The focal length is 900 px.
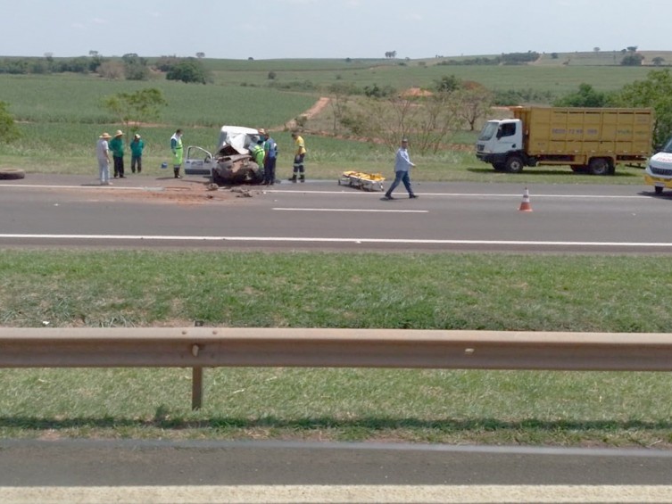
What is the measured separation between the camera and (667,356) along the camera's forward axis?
21.5 ft

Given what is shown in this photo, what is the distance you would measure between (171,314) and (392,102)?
38.7m

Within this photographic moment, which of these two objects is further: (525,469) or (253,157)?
(253,157)

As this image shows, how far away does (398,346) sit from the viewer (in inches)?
253

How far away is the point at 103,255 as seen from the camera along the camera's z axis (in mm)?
12821

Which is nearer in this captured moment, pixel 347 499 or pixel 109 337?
pixel 347 499

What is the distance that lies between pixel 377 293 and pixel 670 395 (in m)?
4.17

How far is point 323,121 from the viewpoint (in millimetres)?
78618

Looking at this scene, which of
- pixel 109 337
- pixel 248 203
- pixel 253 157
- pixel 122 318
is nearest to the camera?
pixel 109 337

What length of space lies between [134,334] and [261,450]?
49.0 inches

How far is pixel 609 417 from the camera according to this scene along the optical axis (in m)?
6.74

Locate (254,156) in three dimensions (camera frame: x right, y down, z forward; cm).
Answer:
(-238, -280, 2648)

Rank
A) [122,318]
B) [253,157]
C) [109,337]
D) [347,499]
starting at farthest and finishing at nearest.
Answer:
[253,157] → [122,318] → [109,337] → [347,499]

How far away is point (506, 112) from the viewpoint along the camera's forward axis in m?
78.8

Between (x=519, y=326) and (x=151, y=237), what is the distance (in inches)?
308

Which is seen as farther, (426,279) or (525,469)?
(426,279)

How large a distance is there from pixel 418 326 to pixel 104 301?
12.0 ft

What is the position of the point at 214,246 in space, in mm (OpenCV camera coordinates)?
(-2050, -90, 15231)

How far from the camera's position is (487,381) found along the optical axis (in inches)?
309

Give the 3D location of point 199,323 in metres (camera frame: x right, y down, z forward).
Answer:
(-1.02, 0.54, 6.77)

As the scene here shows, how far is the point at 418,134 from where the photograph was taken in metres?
46.3

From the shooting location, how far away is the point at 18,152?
3492 centimetres

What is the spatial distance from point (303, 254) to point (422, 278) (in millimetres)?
2413
